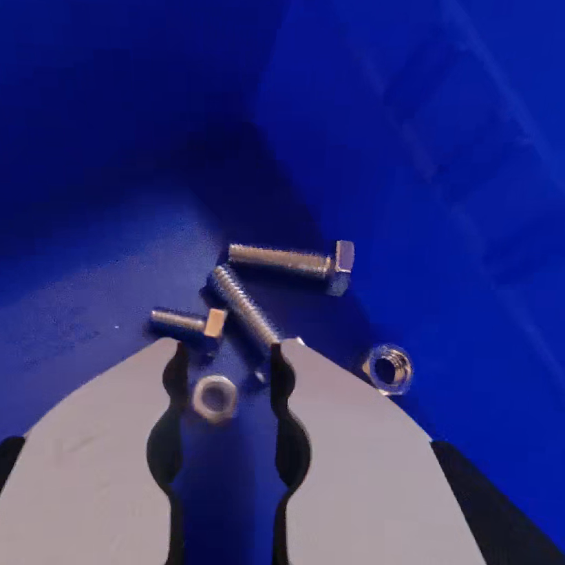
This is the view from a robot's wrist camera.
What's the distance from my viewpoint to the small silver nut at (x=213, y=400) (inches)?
6.4 in.
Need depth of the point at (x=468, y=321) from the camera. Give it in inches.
6.1 in.
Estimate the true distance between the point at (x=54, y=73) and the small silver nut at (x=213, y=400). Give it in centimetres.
9.4 cm.
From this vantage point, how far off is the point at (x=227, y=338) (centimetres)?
17.2 cm.
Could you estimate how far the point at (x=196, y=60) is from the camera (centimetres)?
16.6 cm.
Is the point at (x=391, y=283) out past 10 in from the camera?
No.
